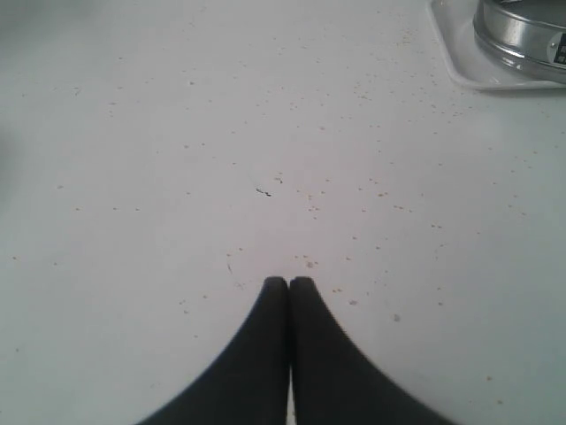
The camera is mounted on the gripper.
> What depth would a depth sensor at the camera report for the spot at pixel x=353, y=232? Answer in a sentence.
Looking through the camera, the spot at pixel x=353, y=232 is about 289mm away.
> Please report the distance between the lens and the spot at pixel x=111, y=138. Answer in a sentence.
The camera sees the spot at pixel x=111, y=138 at a depth of 389mm.
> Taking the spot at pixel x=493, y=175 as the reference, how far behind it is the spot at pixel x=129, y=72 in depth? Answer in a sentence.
Along the viewing axis, the spot at pixel x=129, y=72 lies beyond the spot at pixel x=493, y=175 by 157mm.
